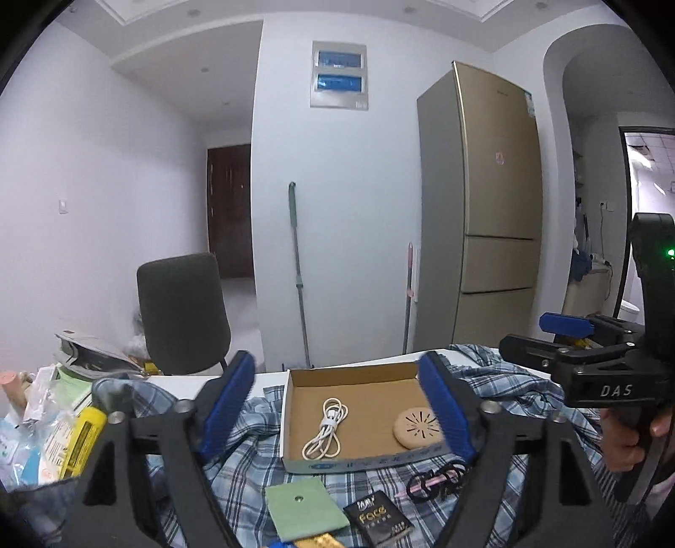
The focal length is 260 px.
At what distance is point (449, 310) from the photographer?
1.152 m

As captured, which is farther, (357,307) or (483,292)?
(357,307)

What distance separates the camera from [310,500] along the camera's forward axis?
21.0cm

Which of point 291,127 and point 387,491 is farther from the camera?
point 291,127

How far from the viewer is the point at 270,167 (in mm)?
1257

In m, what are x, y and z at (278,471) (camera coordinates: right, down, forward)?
(-0.075, 0.239, 0.261)

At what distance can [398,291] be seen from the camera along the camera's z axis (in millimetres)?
1535

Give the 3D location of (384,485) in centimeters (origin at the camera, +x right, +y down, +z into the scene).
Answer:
(5.7, 24.0, 23.6)

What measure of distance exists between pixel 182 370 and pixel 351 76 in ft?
5.871

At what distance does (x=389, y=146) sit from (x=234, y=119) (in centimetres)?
291.4

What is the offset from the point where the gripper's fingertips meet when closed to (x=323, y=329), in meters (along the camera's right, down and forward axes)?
(-0.083, 0.234, 1.408)

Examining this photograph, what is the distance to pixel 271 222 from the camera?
52.63 inches

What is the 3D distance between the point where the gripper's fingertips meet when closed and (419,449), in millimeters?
234

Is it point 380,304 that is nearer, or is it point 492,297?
point 492,297

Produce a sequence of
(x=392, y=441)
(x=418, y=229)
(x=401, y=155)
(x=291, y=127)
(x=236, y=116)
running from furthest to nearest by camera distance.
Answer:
1. (x=236, y=116)
2. (x=418, y=229)
3. (x=401, y=155)
4. (x=291, y=127)
5. (x=392, y=441)

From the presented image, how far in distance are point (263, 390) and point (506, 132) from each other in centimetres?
133.6

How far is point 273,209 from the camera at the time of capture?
1320mm

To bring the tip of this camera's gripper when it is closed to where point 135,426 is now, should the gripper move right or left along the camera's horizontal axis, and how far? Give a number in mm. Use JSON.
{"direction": "left", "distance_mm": 72}

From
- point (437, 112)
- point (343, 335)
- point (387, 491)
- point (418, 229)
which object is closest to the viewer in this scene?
point (387, 491)

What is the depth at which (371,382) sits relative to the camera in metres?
0.439

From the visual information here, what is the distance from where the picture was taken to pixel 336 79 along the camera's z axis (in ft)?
3.745

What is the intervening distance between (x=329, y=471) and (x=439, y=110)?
4.611ft

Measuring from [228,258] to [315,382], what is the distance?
3.875m

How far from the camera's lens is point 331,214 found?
1.366 meters

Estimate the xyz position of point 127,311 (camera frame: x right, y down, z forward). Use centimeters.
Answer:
(-177.7, 22.7, 165.3)

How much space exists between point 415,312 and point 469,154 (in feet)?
3.312

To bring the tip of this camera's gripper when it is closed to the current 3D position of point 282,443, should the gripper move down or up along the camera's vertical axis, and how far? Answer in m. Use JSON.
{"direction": "down", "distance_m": 0.158}
